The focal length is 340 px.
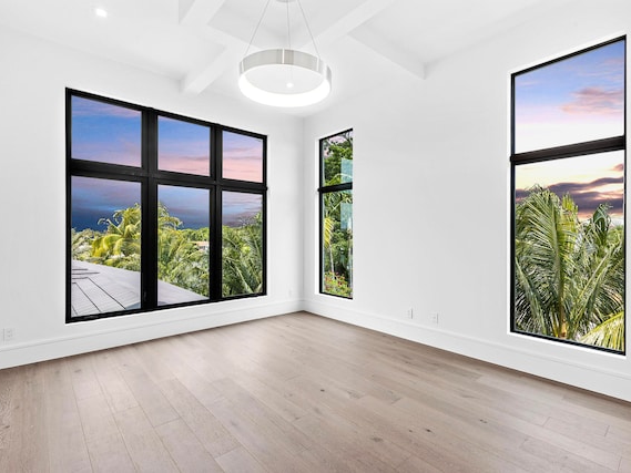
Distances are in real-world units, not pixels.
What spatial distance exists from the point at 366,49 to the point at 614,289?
3.12 meters

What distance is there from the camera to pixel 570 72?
3.15 m

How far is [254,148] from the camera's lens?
524cm

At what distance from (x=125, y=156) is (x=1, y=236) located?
1.46 meters

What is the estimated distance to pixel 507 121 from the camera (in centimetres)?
339

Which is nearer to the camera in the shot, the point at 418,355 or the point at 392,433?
the point at 392,433

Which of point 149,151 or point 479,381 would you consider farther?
point 149,151

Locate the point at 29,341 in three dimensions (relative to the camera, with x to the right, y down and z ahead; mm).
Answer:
(-2799, 1030, 3213)

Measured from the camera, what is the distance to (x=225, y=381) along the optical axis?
2919 mm

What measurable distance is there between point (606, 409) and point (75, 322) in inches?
188

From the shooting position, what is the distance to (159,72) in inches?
160

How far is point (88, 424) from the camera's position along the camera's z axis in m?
2.22

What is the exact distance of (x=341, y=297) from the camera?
16.9 ft

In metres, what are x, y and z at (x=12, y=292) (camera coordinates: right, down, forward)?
(-2.89, 0.54, 3.13)

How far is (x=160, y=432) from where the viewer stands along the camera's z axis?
2.15 meters

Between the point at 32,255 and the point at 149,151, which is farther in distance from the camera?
the point at 149,151

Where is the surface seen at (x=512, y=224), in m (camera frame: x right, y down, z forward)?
(1.95, -0.12, 3.43)

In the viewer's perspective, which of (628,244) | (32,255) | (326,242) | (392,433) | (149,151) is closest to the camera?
(392,433)

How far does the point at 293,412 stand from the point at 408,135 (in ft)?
11.0

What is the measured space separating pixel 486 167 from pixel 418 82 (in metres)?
1.37

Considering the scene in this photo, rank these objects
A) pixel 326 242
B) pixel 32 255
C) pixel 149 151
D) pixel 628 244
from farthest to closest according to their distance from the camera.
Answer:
pixel 326 242, pixel 149 151, pixel 32 255, pixel 628 244

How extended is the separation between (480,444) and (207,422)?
1745 millimetres

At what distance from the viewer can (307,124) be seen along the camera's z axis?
5640 mm
